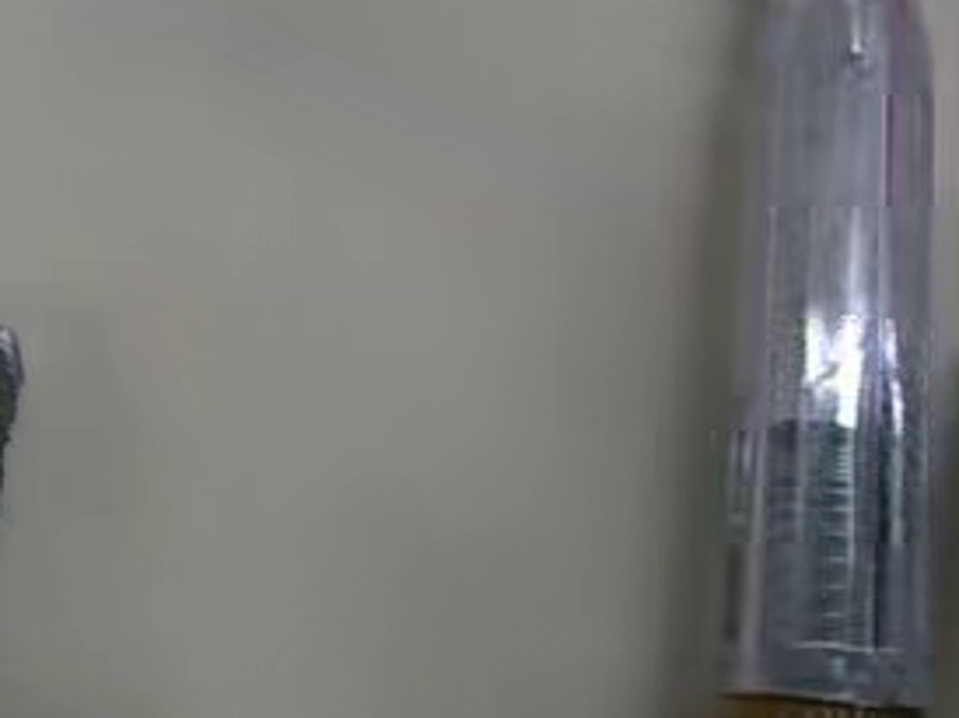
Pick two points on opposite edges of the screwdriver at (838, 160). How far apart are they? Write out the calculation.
Physical size ≈ 1.2 cm
Opposite edges: (750, 160), (928, 161)
Size in pixels = √((928 - 750)² + (161 - 160)²) = 178 px
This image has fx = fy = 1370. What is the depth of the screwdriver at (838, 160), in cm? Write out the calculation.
Distance = focal length × physical size / size in pixels = 1370 × 1.2 / 178 = 9.2 cm
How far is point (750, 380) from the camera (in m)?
0.095
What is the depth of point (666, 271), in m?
0.100
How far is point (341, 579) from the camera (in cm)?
9.4
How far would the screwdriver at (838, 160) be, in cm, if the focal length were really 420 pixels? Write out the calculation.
Distance = focal length × physical size / size in pixels = 420 × 1.2 / 178 = 2.8 cm
